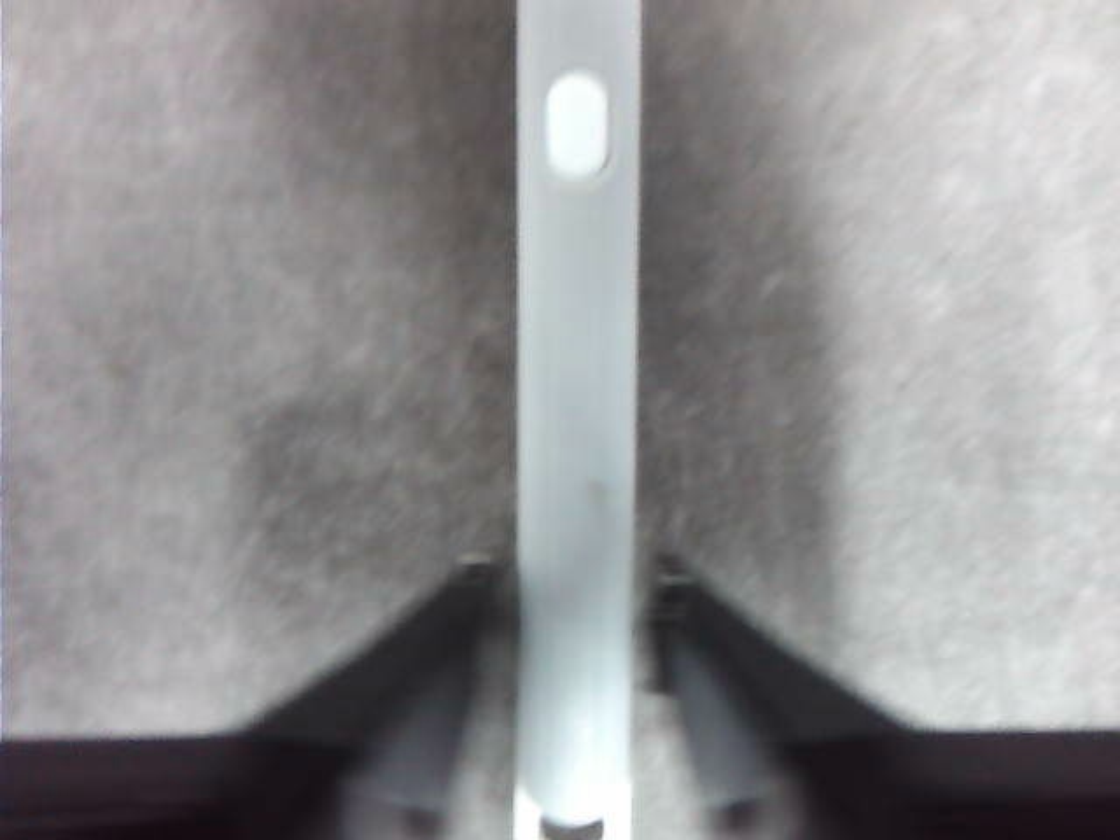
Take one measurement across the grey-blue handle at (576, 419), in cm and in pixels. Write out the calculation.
Actual span: about 1.9 cm
Endpoints: (517, 419), (636, 420)
Apparent span = sqrt((636 - 517)^2 + (420 - 419)^2) = 119 px
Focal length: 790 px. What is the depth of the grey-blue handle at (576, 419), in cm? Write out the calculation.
Distance from the camera = focal length * actual span / apparent span = 790 * 1.9 / 119 = 12.6 cm
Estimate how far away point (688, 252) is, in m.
0.14
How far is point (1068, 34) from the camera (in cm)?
15.1
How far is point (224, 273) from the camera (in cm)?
13.3
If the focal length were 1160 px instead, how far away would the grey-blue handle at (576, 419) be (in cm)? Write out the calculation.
Distance from the camera = focal length * actual span / apparent span = 1160 * 1.9 / 119 = 18.5 cm
